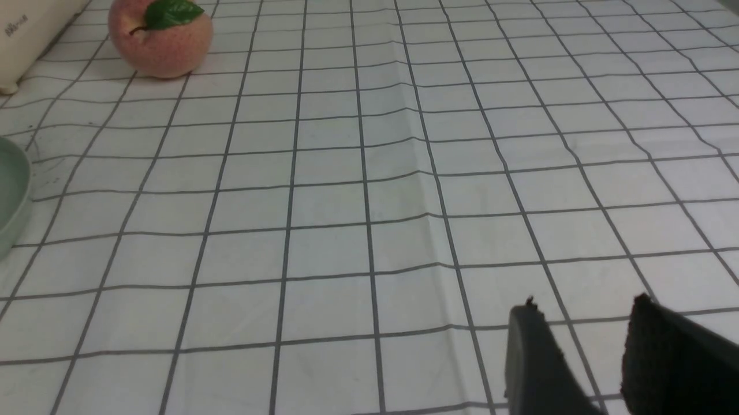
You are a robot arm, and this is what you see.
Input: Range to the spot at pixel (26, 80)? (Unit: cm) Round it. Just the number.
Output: 46
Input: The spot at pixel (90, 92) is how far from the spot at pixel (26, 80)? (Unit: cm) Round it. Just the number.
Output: 7
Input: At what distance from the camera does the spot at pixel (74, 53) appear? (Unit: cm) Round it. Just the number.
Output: 49
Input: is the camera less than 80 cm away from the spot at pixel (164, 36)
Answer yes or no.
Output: Yes
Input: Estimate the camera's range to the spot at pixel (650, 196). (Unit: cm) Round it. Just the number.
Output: 33
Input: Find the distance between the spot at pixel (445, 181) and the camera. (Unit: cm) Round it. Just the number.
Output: 34
